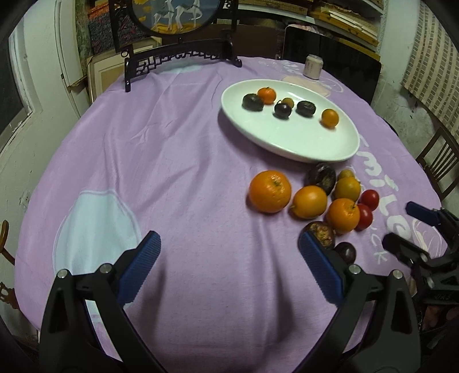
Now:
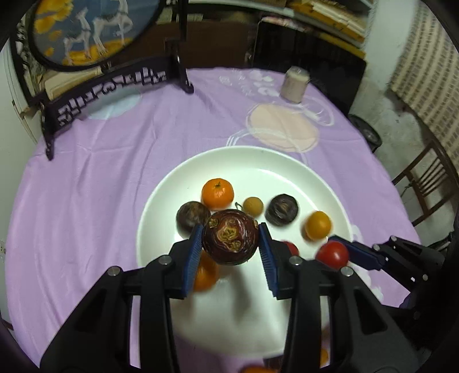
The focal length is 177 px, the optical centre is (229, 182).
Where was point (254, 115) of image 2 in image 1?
[285, 79]
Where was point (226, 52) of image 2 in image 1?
[259, 52]
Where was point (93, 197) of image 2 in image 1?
[176, 99]
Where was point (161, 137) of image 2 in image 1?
[224, 80]
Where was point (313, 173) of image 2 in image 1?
[324, 98]
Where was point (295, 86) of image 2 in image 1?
[314, 66]
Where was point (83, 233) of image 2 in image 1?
[167, 111]
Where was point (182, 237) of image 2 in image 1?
[245, 110]
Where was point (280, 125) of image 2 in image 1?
[303, 85]
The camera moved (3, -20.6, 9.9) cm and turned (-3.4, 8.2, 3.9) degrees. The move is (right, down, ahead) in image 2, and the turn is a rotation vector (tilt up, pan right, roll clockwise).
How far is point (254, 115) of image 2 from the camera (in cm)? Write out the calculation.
In image 1: (285, 79)
Lens distortion: too large to triangulate
Estimated depth ≈ 35.3 cm
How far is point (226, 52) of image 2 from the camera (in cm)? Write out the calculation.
In image 1: (259, 52)
Lens distortion: too large to triangulate
Estimated depth ≈ 85.1 cm
